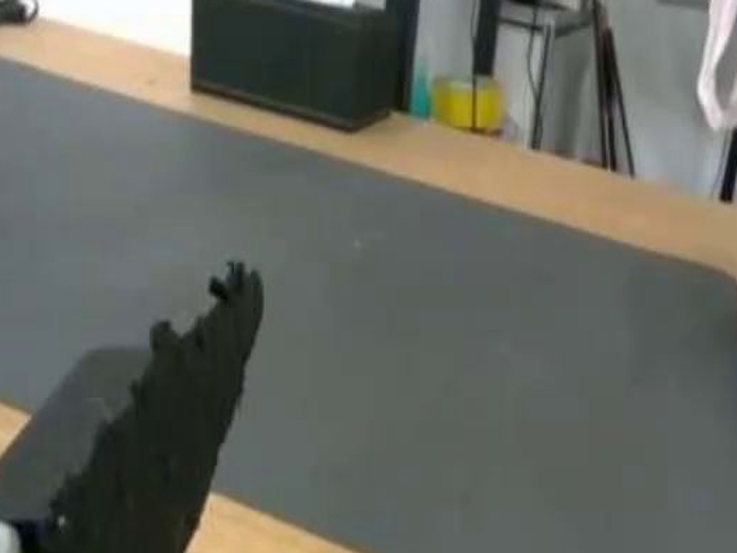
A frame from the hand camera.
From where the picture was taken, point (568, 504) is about 29.7 cm away.
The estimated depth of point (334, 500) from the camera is 29.4 cm.
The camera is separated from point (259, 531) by 28.0 cm.
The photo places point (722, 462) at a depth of 32.6 cm.
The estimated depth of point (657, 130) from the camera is 275.3 cm.
